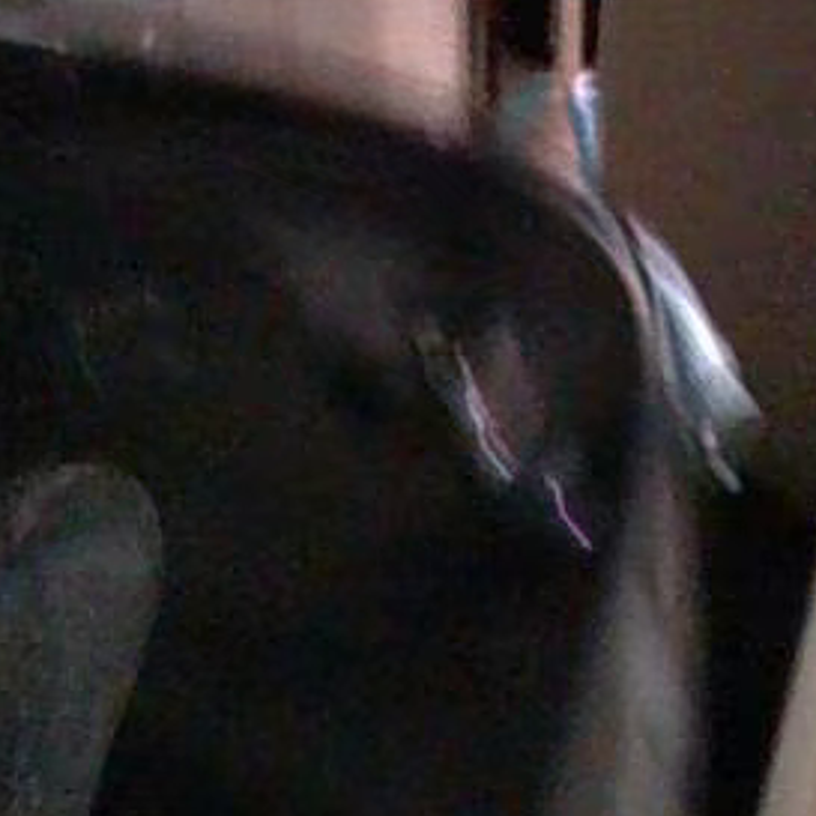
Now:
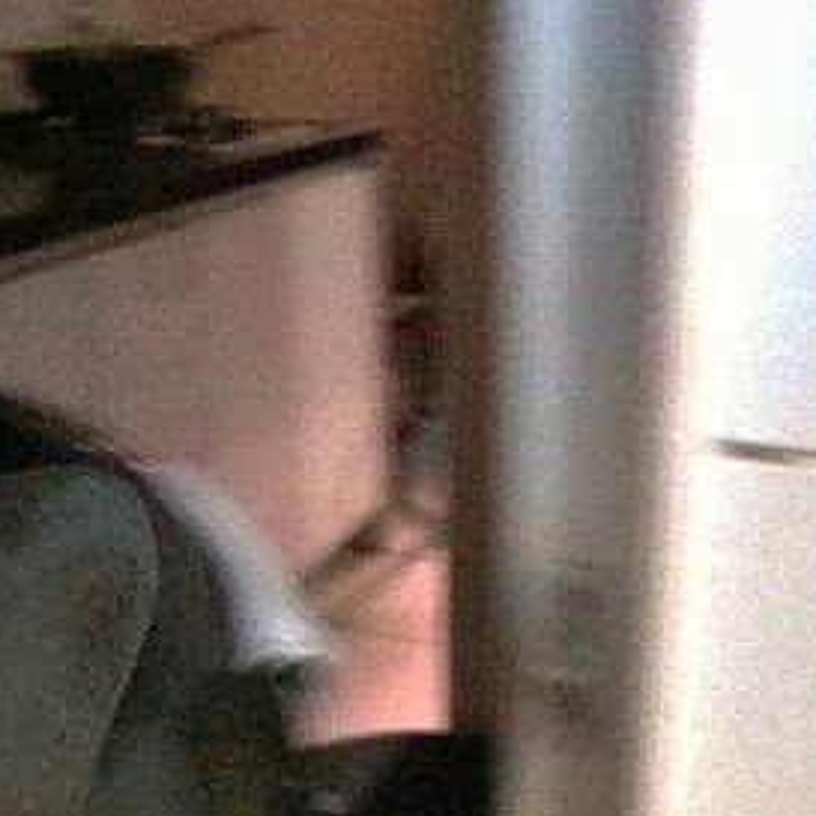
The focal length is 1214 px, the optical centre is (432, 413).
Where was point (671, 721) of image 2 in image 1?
out of view
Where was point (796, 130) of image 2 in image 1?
out of view
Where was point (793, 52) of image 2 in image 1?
out of view
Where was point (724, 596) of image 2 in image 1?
out of view
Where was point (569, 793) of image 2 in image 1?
out of view
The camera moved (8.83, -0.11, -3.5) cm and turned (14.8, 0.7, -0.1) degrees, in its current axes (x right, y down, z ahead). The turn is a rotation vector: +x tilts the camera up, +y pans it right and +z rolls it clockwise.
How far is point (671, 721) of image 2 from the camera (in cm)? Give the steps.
Same point in image 1: out of view, so can't triangulate
Estimated depth ≈ 34.2 cm
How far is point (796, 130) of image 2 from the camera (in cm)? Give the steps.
Same point in image 1: out of view, so can't triangulate
Estimated depth ≈ 27.7 cm
